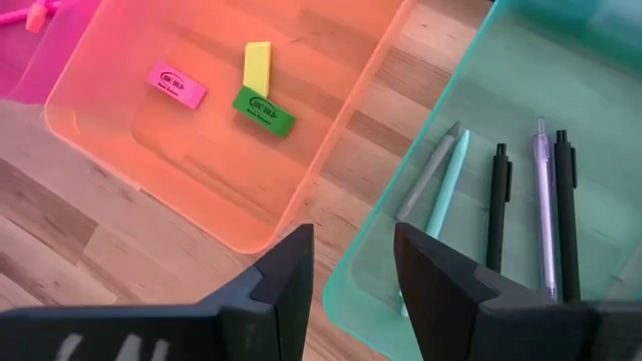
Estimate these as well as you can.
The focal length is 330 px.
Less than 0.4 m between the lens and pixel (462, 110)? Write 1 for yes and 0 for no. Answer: 1
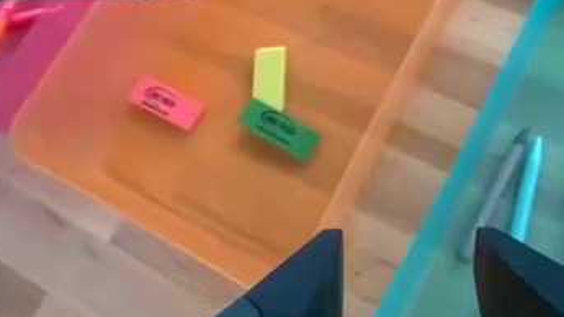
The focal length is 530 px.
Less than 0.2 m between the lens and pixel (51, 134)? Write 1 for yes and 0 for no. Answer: 0
